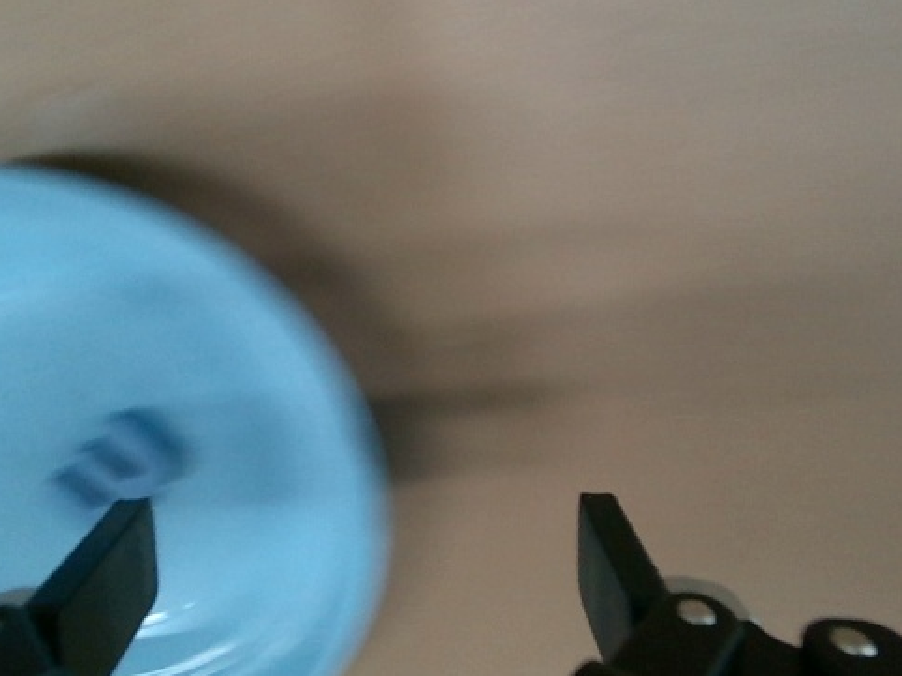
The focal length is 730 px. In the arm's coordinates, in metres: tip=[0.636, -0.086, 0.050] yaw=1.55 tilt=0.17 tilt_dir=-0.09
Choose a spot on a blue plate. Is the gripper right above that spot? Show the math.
Blue plate: at (38, 345)
Where the gripper would land: (382, 399)
Error right in the picture ≈ -0.098 m
Error up in the picture ≈ 0.022 m
Picture right, in the arm's axes = (cos(yaw), sin(yaw)) = (cos(1.55), sin(1.55)) = (0.021, 1.000)
Picture up, in the arm's axes = (-sin(yaw), cos(yaw)) = (-1.000, 0.021)
Move = error right × picture right + error up × picture up = -0.098 × (0.021, 1.000) + 0.022 × (-1.000, 0.021) = (-0.024, -0.098) m
Target = tip + move = (0.636, -0.086) + (-0.024, -0.098) = (0.612, -0.184) m
Length of the move = √((-0.024)² + (-0.098)²) = 0.101 m
Lined up (within 0.02 m)? 0.101 ≥ 0.02, so no
